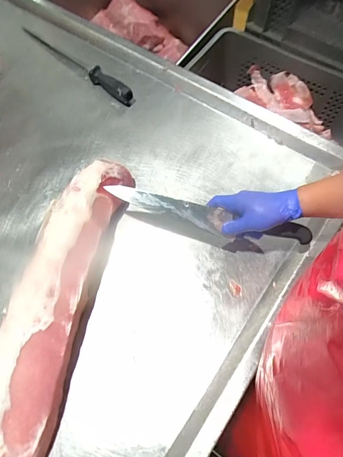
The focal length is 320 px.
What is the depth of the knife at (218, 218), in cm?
54.7
